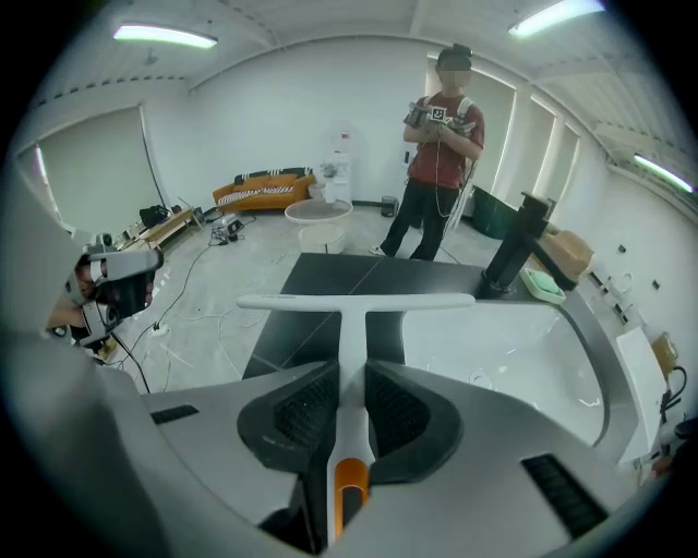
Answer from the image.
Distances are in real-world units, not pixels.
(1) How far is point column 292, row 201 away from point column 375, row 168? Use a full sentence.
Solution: A string stretched from point column 292, row 201 to point column 375, row 168 would measure 1.41 m.
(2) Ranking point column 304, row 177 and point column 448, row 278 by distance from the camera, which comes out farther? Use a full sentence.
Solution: Depth comparison of point column 304, row 177 and point column 448, row 278: the farther is point column 304, row 177.
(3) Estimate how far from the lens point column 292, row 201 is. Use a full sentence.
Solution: The camera is separated from point column 292, row 201 by 2.18 m.
